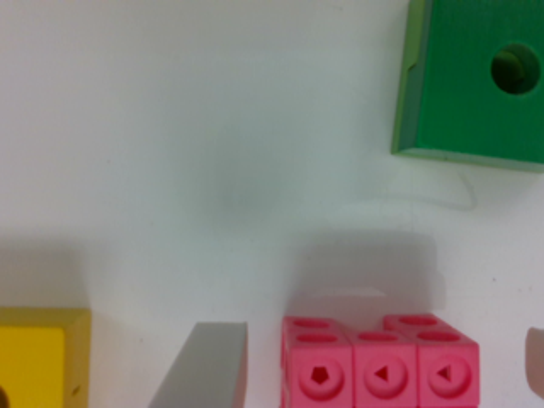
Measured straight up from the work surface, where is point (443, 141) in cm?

~2.8 centimeters

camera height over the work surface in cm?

~19.0 centimeters

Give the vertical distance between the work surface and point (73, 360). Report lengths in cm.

~1.7 centimeters

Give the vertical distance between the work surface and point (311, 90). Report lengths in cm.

~0.0 centimeters

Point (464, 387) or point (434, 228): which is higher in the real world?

point (464, 387)

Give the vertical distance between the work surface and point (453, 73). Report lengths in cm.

~2.8 centimeters

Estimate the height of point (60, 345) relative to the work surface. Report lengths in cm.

~2.8 centimeters

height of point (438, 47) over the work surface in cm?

~2.8 centimeters

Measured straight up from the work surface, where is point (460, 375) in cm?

~3.6 centimeters

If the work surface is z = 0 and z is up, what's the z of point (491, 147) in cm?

~2.8 centimeters

